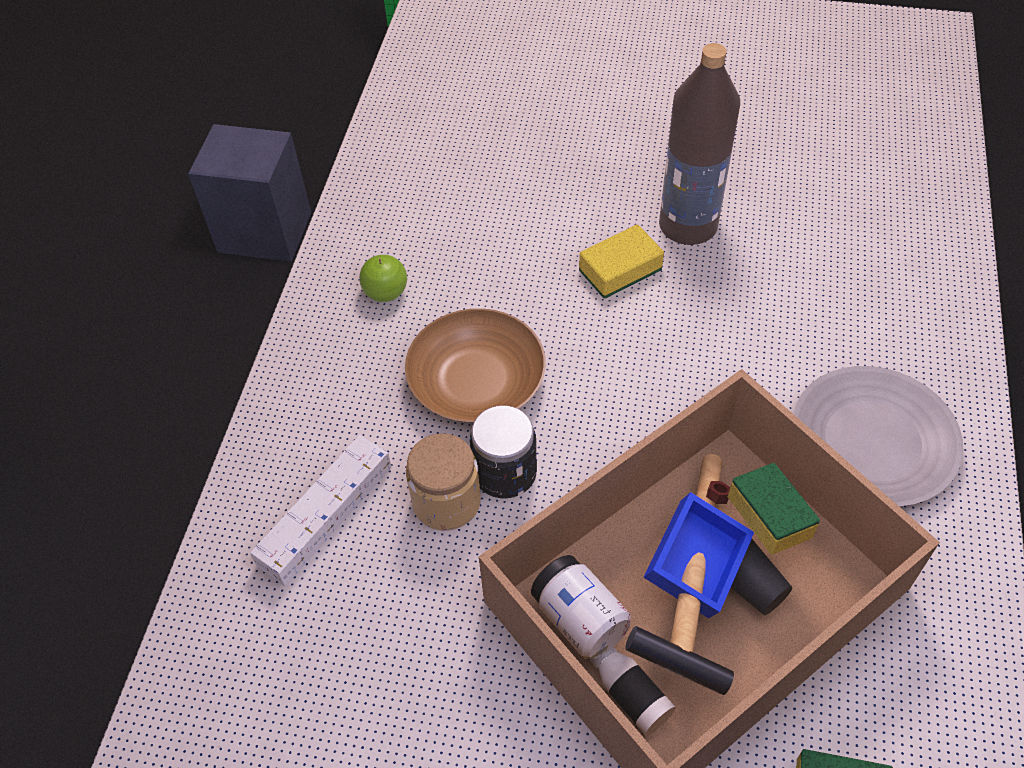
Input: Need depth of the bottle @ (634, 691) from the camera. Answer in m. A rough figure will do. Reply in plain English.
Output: The scene depth at the bottle @ (634, 691) is 1.2 m.
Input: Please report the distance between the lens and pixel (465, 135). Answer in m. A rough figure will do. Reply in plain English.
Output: The scene depth at pixel (465, 135) is 1.7 m.
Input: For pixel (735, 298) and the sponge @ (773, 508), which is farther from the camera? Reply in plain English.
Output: Seen from the camera, of pixel (735, 298) and the sponge @ (773, 508) the further one is pixel (735, 298).
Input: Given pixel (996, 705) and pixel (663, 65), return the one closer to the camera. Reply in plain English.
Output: From the camera's viewpoint, the closer of pixel (996, 705) and pixel (663, 65) is pixel (996, 705).
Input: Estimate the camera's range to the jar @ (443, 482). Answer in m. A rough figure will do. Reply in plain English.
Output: In this image, the depth of the jar @ (443, 482) is roughly 1.2 m.
